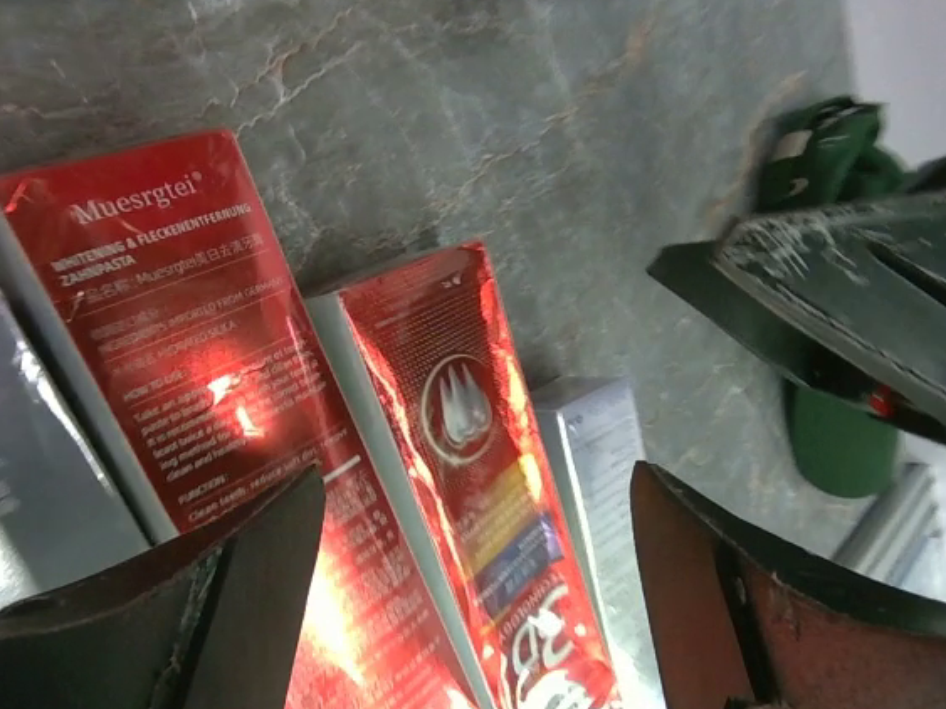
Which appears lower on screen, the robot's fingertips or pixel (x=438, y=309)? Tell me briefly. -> In the shot, the robot's fingertips appear lower than pixel (x=438, y=309).
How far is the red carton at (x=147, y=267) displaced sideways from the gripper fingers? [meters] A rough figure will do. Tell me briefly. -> Maybe 0.08 meters left.
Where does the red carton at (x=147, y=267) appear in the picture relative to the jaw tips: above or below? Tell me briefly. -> In the picture, the red carton at (x=147, y=267) is above the jaw tips.
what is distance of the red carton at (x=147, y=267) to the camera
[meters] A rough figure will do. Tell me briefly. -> 0.15 meters, roughly.
